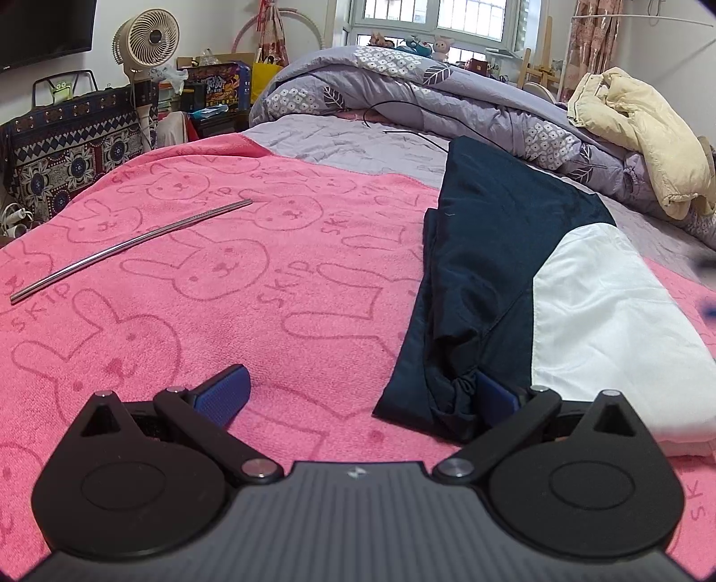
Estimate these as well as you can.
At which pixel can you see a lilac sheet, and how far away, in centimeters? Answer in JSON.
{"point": [339, 139], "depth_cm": 61.1}
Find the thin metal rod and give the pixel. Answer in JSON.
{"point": [133, 243]}
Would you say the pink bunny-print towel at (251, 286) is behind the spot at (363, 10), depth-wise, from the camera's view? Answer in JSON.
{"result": false}
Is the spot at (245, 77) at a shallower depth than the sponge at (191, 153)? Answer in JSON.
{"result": null}
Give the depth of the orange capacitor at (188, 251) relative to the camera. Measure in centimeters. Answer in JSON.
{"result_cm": null}
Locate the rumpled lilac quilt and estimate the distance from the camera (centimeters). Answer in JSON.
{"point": [447, 89], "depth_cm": 77.2}
